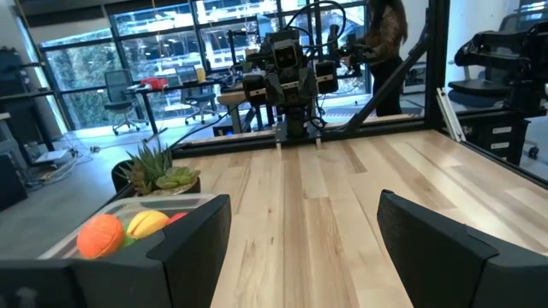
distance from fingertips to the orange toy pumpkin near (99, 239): 31.6 cm.
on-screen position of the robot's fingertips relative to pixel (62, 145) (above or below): Below.
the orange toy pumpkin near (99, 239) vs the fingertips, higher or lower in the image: Lower.
